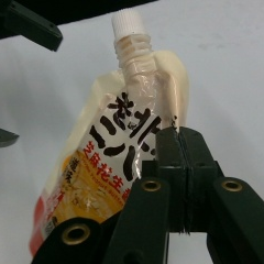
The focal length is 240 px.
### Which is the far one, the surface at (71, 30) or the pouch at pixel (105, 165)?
surface at (71, 30)

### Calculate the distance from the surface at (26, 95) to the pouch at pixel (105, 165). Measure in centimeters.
18.1

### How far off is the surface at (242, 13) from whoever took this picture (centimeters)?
32.4

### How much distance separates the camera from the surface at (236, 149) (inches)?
8.3

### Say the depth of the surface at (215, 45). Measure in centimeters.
29.0

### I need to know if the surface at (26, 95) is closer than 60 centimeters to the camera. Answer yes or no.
Yes

